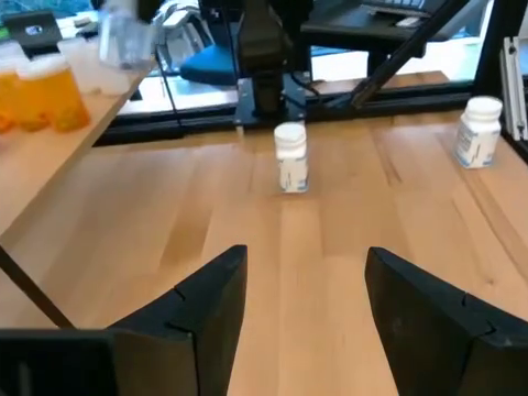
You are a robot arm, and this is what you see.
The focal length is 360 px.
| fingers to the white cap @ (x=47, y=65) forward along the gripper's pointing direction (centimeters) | 27 |
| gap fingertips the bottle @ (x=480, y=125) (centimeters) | 43 |
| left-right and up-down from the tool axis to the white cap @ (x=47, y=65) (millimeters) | left: 232, up: 62 |
